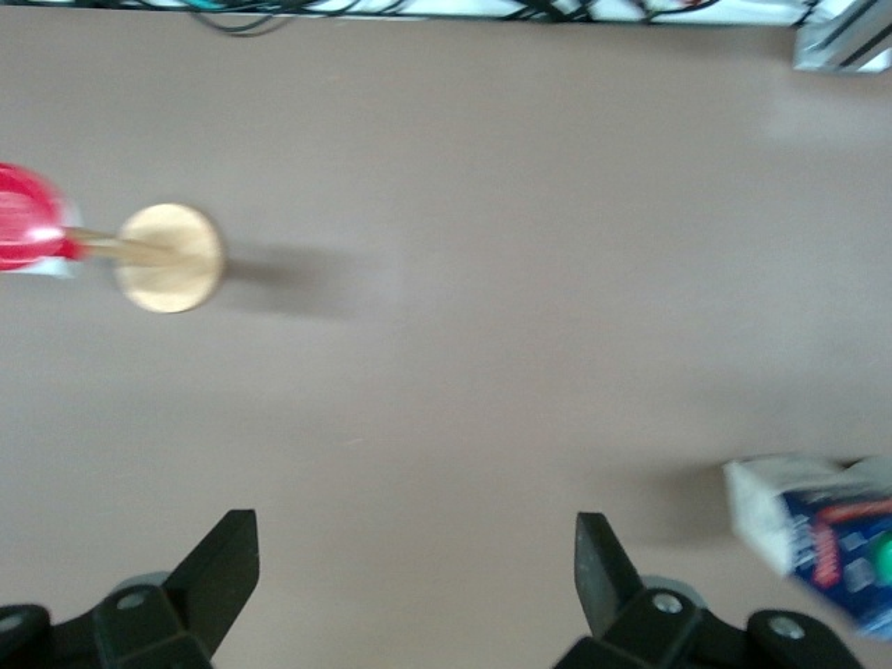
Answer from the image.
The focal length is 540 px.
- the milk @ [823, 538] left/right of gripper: right
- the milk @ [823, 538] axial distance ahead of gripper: 8.7 inches
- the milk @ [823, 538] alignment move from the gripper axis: right 11.1 inches, then down 4.0 inches
